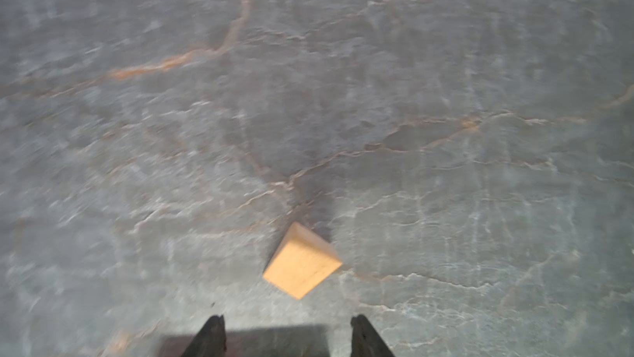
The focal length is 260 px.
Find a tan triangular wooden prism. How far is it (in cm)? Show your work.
Location: (305, 261)
Edges: (277, 248), (324, 278)
Span in pixels = √((324 − 277)² + (278 − 248)²) = 56 px
True span ≈ 3.3 cm
Distance = focal length × true span ÷ span in pixels = 260 × 3.3 ÷ 56 = 15.3 cm
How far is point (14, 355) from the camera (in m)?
0.18
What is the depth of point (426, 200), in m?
0.18
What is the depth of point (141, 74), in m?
0.17
